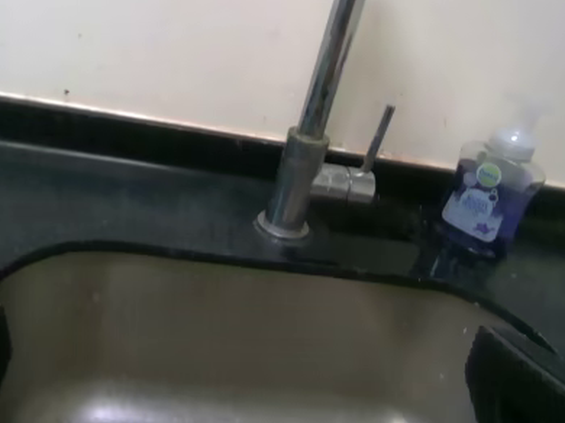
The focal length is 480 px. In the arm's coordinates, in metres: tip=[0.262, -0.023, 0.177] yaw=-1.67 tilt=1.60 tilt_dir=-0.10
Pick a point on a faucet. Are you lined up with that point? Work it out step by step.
Faucet: pixel (335, 67)
Where the gripper would land if lowered vertically: below the image
Error right in the image ≈ 0.072 m
Error up in the image ≈ 0.289 m
Image right, in the arm's axes = (cos(yaw), sin(yaw)) = (cos(-1.67), sin(-1.67)) = (-0.099, -0.995)
Image up, in the arm's axes = (-sin(yaw), cos(yaw)) = (0.995, -0.099)
Move = error right × image right + error up × image up = 0.072 × (-0.099, -0.995) + 0.289 × (0.995, -0.099) = (0.280, -0.100) m
New position = tip + move = (0.262, -0.023) + (0.280, -0.100) = (0.542, -0.123) m
Distance to move = √(0.280² + (-0.100)²) = 0.297 m
Lined up (within 0.02 m)? 0.297 ≥ 0.02, so no
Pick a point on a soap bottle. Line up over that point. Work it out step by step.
Soap bottle: pixel (488, 190)
Where the gripper would land if lowered vertically: below the image
Error right in the image ≈ 0.245 m
Error up in the image ≈ 0.310 m
Image right, in the arm's axes = (cos(yaw), sin(yaw)) = (cos(-1.67), sin(-1.67)) = (-0.099, -0.995)
Image up, in the arm's axes = (-sin(yaw), cos(yaw)) = (0.995, -0.099)
Move = error right × image right + error up × image up = 0.245 × (-0.099, -0.995) + 0.310 × (0.995, -0.099) = (0.284, -0.274) m
New position = tip + move = (0.262, -0.023) + (0.284, -0.274) = (0.546, -0.297) m
Distance to move = √(0.284² + (-0.274)²) = 0.395 m
Lined up already (within 0.02 m)? 0.395 ≥ 0.02, so no
